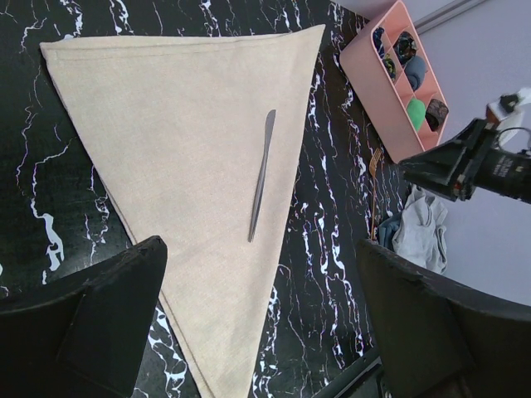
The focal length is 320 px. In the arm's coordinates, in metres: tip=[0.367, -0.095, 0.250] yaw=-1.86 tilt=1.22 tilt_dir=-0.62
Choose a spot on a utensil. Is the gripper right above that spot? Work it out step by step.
Utensil: at (270, 120)
Spot straight below the gripper: (107, 259)
Error right in the image ~ 0.210 m
Error up in the image ~ 0.221 m
Image right, in the arm's axes = (cos(yaw), sin(yaw)) = (cos(-1.86), sin(-1.86)) = (-0.285, -0.958)
Image up, in the arm's axes = (-sin(yaw), cos(yaw)) = (0.958, -0.285)
Move = error right * image right + error up * image up = 0.210 * (-0.285, -0.958) + 0.221 * (0.958, -0.285) = (0.152, -0.264) m
Goal = tip + move = (0.367, -0.095) + (0.152, -0.264) = (0.519, -0.359) m
Distance to move = sqrt(0.152**2 + (-0.264)**2) = 0.305 m
Lined up (within 0.02 m)? 0.305 >= 0.02, so no
